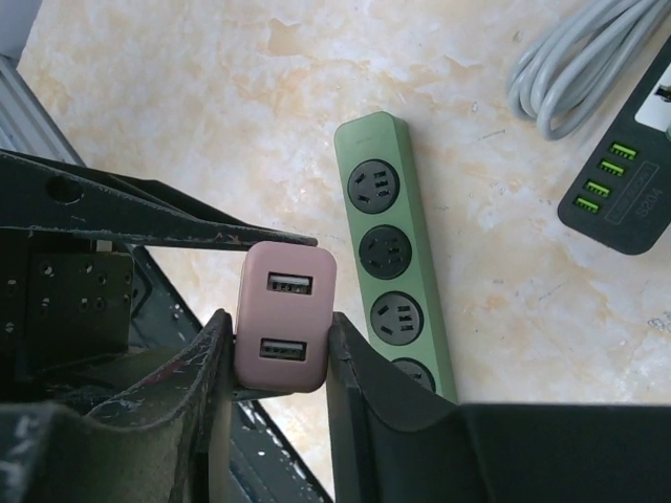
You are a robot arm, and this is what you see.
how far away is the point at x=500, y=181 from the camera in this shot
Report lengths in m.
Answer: 0.301m
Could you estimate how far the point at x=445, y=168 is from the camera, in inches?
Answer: 12.4in
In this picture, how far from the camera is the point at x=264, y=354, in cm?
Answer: 12.0cm
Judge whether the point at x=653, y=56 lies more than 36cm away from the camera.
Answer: no
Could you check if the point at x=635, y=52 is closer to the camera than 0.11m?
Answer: no
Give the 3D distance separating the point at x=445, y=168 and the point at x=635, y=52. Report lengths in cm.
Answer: 11.9cm
